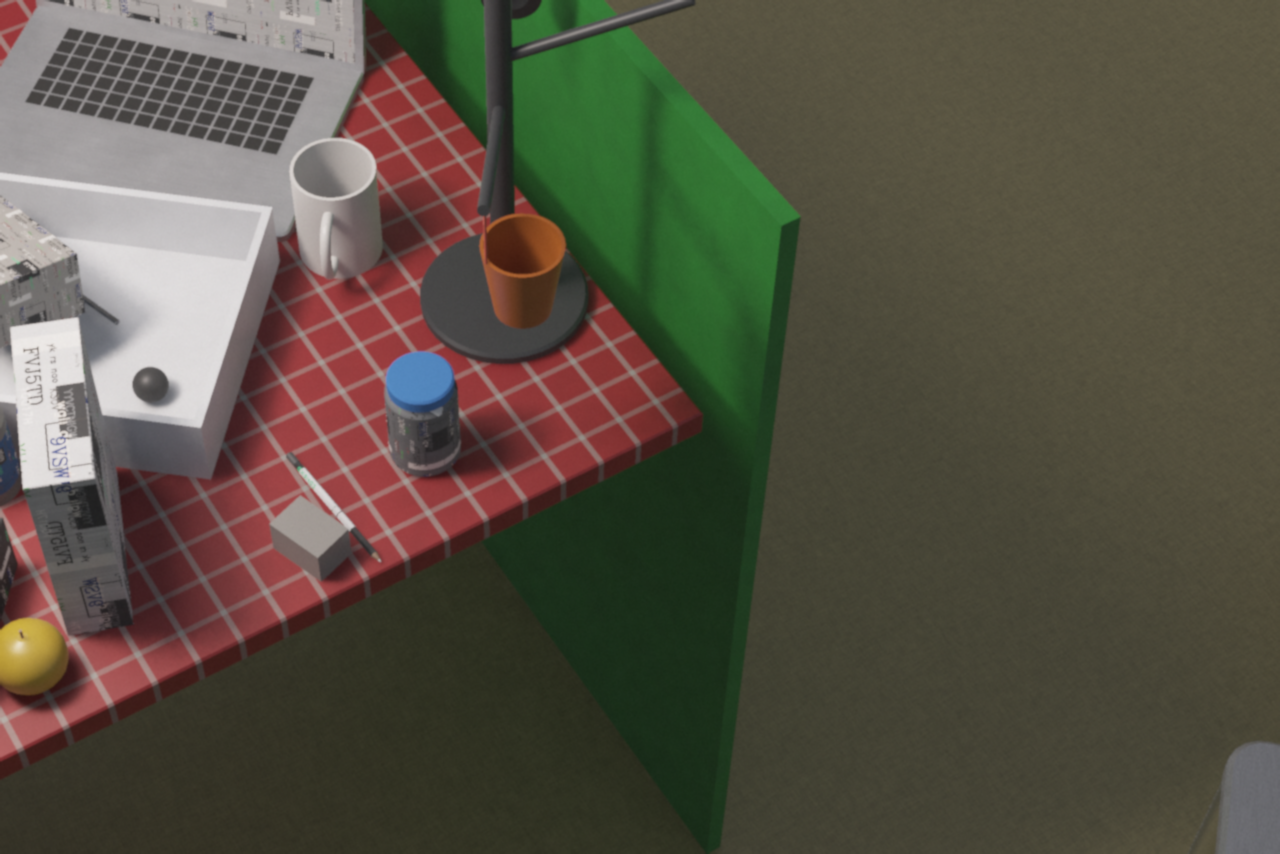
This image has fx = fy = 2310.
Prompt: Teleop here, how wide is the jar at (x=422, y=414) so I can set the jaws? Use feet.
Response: ~0.2 ft

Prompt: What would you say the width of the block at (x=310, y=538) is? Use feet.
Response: ~0.2 ft

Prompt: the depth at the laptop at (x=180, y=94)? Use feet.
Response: ~7.6 ft

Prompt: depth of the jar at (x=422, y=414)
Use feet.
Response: ~6.5 ft

